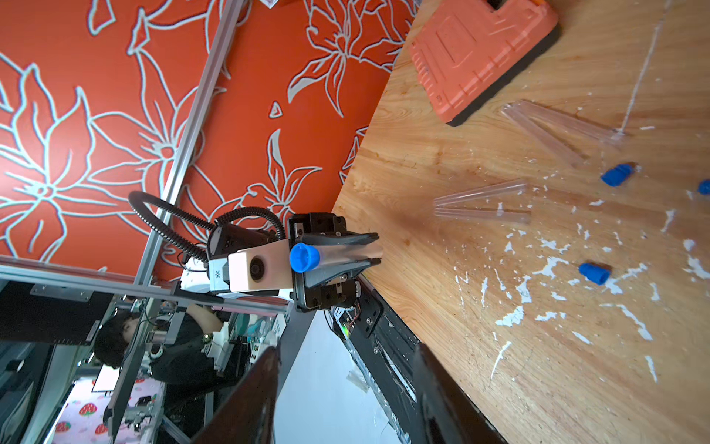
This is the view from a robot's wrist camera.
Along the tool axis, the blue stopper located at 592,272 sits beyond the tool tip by 14.4 centimetres.
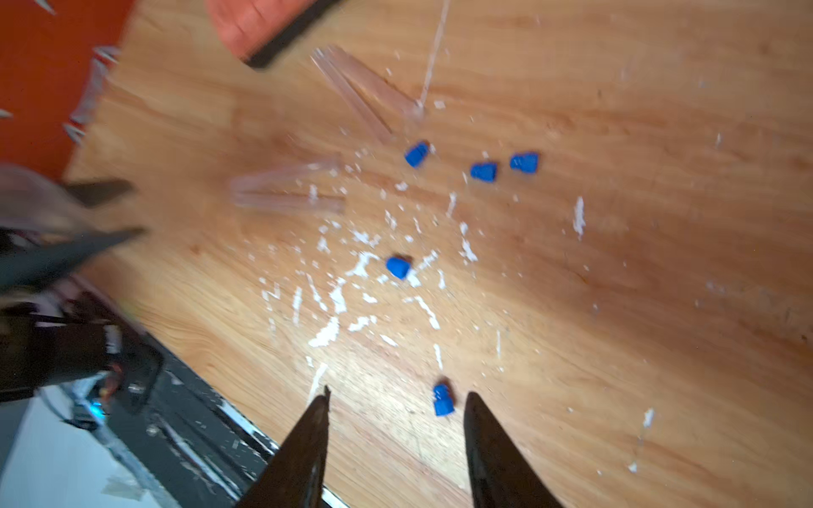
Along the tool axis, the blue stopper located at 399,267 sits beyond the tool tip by 16.2 centimetres.
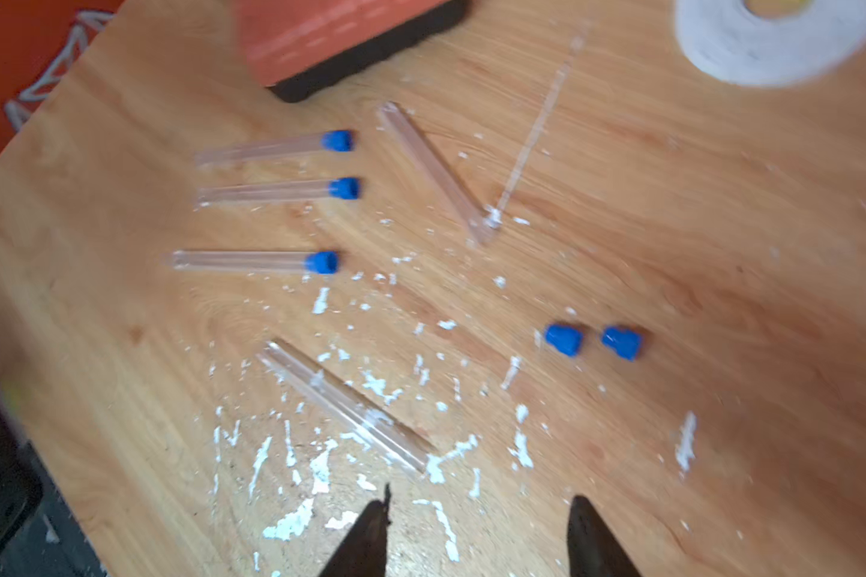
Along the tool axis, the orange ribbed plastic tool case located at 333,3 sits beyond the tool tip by 30.5 centimetres.
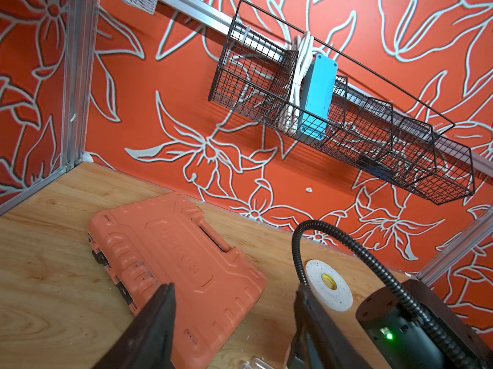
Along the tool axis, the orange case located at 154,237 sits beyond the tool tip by 20.4 centimetres.
